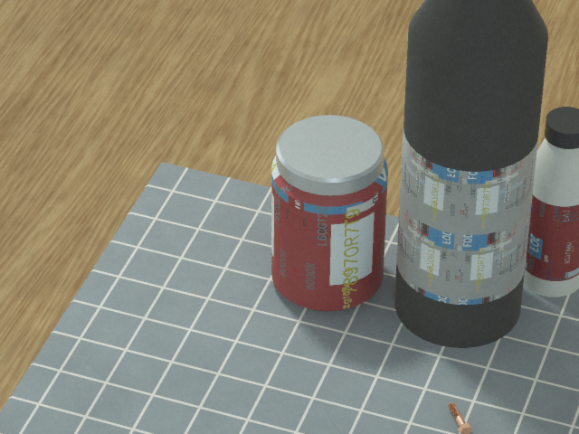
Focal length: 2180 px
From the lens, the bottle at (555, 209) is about 1.5 m away.
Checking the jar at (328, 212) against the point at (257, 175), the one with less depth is the jar at (328, 212).
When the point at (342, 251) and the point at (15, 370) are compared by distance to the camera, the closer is the point at (342, 251).
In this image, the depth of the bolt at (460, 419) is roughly 1.4 m.
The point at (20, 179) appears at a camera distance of 2.7 m.
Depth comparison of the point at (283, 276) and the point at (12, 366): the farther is the point at (12, 366).
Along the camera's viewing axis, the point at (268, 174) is 2.7 m out.
